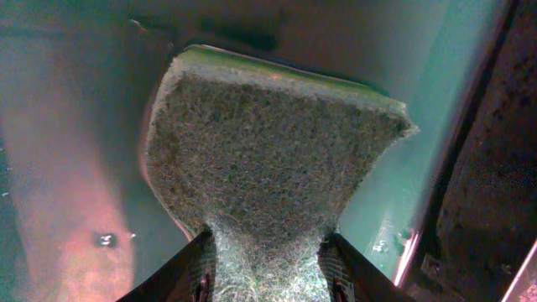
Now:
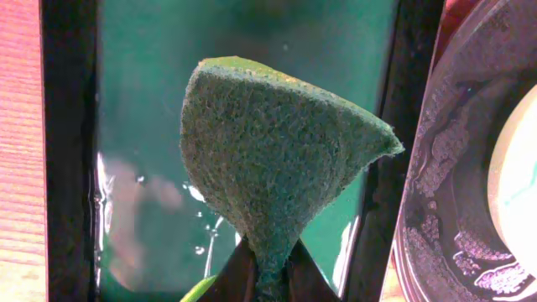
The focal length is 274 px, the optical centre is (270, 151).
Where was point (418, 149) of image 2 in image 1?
hidden
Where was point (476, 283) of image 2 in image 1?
out of view
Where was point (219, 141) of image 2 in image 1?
moved
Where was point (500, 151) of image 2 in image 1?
out of view
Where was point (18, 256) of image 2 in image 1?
out of view
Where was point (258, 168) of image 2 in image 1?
moved
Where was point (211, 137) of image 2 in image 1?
moved
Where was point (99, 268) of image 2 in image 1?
out of view
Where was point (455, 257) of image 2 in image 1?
out of view
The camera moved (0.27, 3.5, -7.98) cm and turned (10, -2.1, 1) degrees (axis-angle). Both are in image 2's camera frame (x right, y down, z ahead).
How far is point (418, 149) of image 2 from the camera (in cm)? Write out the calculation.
Match in image 1: hidden, so can't triangulate
Depth by eye ≈ 19.3 cm
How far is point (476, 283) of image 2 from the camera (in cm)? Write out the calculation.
Match in image 1: out of view, so can't triangulate
Depth by eye ≈ 22.1 cm
